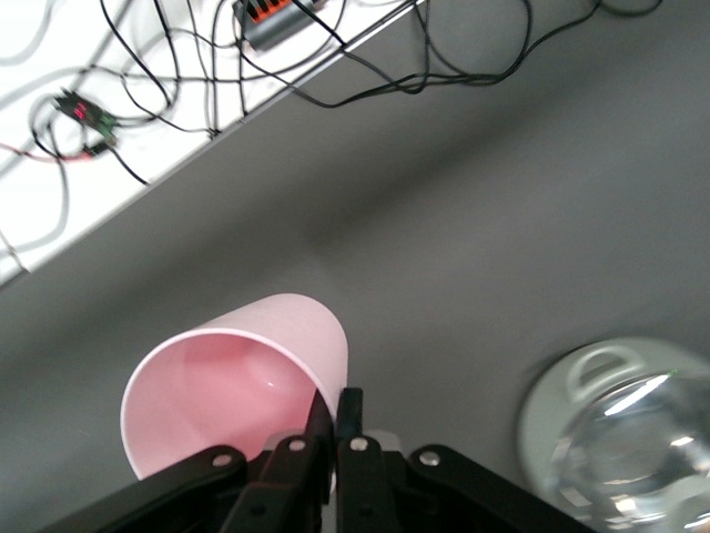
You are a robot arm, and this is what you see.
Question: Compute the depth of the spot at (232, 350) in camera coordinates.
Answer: 20.4 centimeters.

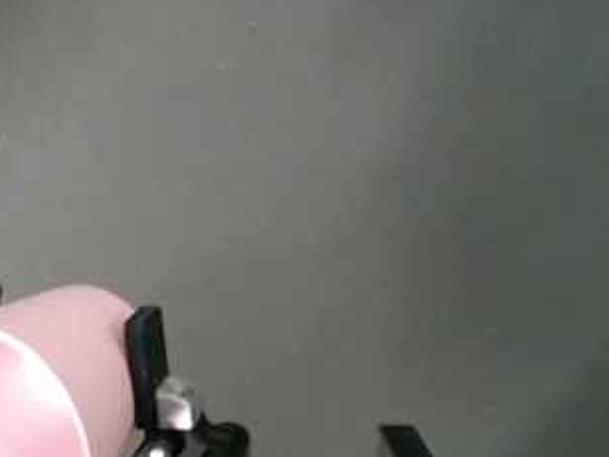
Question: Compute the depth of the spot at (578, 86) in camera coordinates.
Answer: 59.8 centimeters.

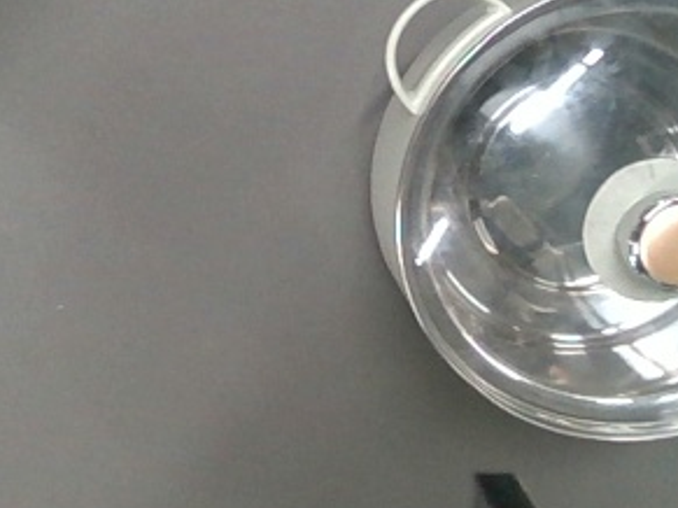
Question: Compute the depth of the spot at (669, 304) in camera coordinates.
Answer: 51.7 centimeters.

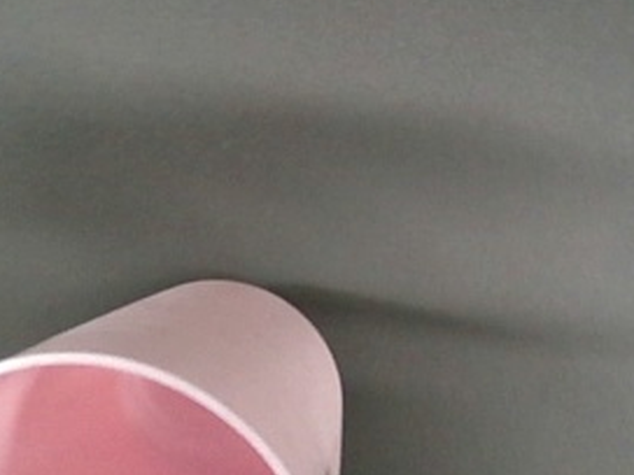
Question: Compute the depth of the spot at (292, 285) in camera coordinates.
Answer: 23.1 centimeters.

